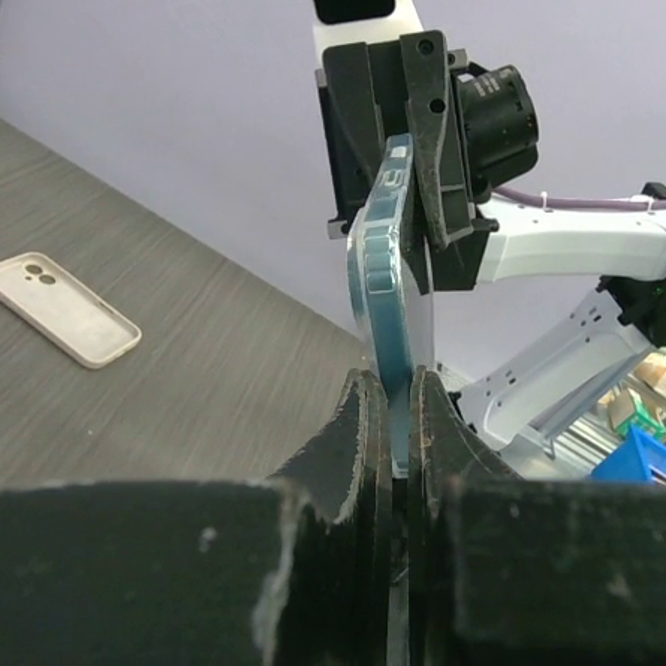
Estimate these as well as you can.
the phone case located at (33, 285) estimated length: 0.152 m
